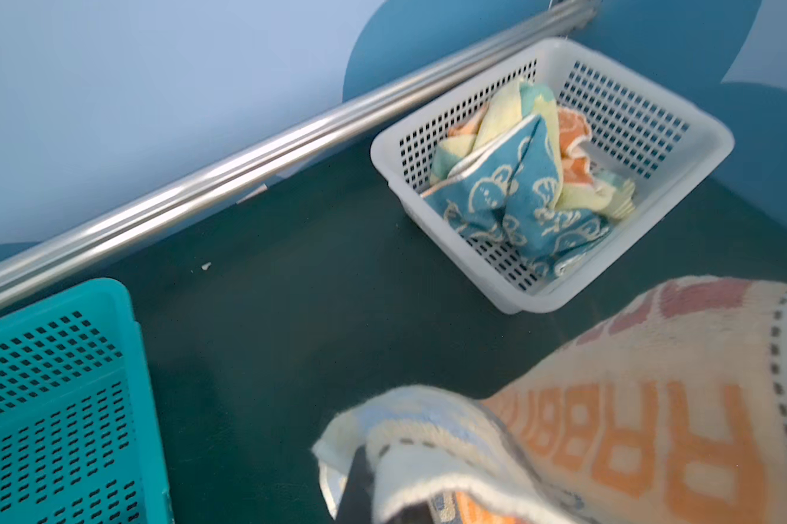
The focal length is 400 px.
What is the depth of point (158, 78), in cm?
39.8
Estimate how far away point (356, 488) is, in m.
0.08
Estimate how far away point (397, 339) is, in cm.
43.2
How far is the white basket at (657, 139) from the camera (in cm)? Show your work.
Real size ≈ 26.0 cm
Opposite edges: (480, 74), (632, 243)
Size in the image = sqrt((632 - 480)^2 + (243 - 74)^2) = 227 px
Depth = focal length * real size / size in the image = 400 * 26.0 / 227 = 45.8 cm
